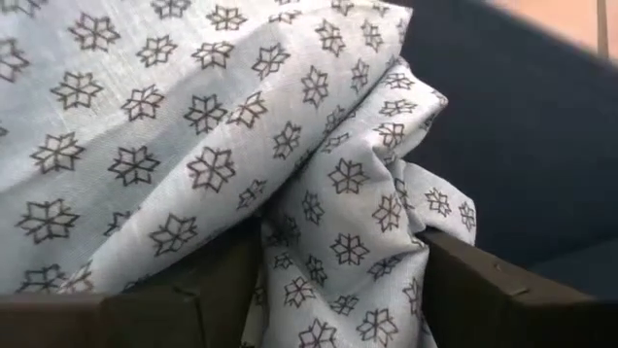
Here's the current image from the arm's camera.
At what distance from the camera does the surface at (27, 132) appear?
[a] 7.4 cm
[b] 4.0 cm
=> a
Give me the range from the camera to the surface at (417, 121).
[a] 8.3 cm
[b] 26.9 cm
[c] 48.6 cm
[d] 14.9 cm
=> a
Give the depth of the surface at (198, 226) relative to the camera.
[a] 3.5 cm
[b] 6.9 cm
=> b
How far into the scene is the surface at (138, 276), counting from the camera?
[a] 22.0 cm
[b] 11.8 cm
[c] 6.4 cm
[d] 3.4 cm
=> c
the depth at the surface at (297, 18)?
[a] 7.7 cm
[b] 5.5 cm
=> a
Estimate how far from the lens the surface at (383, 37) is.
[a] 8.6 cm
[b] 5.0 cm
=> a
